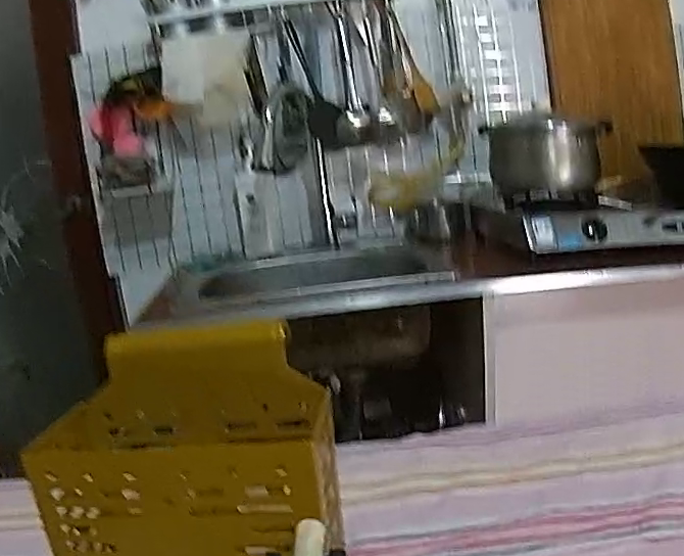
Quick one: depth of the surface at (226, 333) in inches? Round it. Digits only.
13
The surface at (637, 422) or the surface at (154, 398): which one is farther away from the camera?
surface at (637, 422)
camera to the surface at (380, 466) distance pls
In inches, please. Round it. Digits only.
18
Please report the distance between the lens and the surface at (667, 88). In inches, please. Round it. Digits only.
63
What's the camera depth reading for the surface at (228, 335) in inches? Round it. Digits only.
13
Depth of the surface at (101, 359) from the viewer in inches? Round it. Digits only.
65
